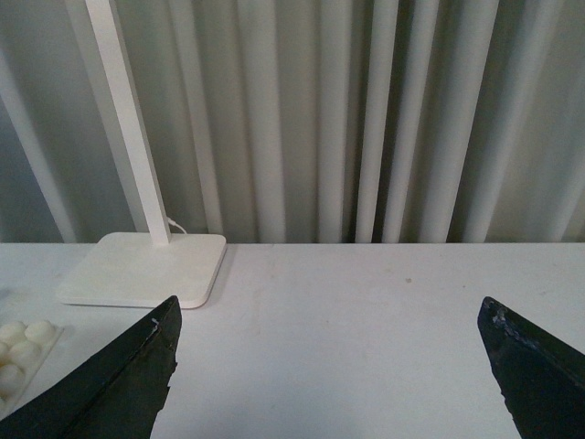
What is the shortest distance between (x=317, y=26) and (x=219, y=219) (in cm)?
32.7

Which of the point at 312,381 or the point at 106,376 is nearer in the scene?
the point at 106,376

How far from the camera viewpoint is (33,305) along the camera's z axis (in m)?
0.472

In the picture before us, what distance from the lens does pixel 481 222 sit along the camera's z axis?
0.578 m

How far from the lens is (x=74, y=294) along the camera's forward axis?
0.466 meters

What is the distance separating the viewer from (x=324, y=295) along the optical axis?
1.588ft

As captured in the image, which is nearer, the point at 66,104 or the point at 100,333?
the point at 100,333

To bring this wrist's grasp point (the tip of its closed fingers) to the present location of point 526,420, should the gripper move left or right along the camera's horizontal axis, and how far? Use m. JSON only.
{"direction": "right", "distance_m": 0.045}

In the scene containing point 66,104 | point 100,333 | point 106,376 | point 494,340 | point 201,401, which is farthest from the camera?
point 66,104

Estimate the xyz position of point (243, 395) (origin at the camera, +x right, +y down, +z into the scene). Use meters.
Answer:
(-0.049, 0.170, 0.359)

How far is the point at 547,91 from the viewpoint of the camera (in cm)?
49.6

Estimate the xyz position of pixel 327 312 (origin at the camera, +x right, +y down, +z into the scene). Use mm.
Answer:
(44, 111, 458)

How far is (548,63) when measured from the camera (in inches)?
18.80

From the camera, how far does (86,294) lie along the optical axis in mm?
465

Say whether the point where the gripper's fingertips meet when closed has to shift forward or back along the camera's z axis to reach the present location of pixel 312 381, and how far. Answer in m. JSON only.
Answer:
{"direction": "forward", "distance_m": 0.271}

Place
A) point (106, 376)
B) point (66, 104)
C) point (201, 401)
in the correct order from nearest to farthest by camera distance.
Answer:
point (106, 376) → point (201, 401) → point (66, 104)

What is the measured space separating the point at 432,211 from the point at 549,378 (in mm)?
532

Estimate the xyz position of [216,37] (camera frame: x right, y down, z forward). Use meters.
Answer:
(-0.104, -0.252, 0.489)

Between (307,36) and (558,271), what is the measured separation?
48.6 cm

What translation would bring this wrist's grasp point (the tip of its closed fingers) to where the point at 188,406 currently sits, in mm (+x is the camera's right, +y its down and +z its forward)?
(-109, 154, 250)

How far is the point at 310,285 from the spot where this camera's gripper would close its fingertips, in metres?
0.409

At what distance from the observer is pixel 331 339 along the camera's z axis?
0.419m

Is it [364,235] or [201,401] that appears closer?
[201,401]

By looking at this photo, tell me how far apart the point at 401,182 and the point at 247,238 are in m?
0.280

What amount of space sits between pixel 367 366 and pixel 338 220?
266mm

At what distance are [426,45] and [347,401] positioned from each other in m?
0.425

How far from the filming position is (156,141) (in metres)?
0.566
